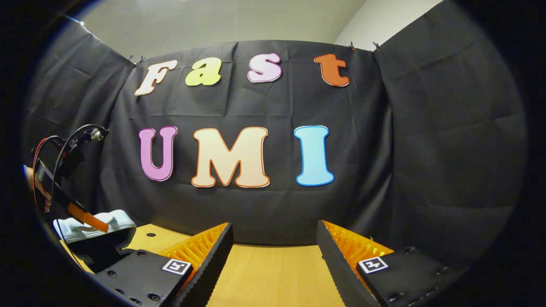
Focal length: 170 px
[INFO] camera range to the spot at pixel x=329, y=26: 1630mm
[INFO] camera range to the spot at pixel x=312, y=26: 1678mm
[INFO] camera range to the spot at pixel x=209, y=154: 744mm
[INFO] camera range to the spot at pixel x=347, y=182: 731mm
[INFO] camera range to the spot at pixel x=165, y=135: 744mm
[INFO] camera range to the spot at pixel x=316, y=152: 759mm
